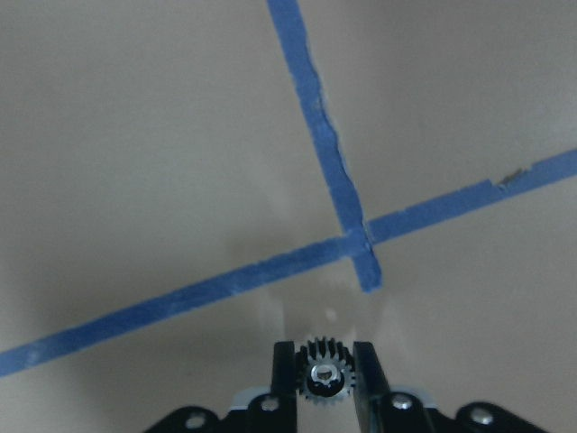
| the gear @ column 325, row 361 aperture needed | 0.02 m |
